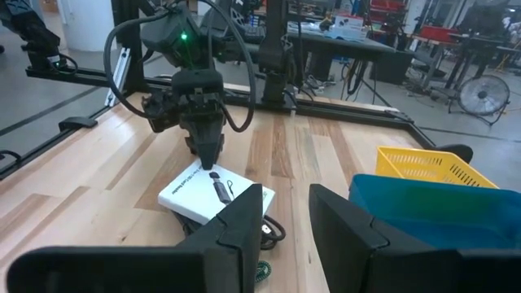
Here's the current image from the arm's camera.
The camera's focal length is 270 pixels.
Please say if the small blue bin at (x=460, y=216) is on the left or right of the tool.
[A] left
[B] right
B
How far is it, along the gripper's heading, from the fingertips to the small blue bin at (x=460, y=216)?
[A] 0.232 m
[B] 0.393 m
A
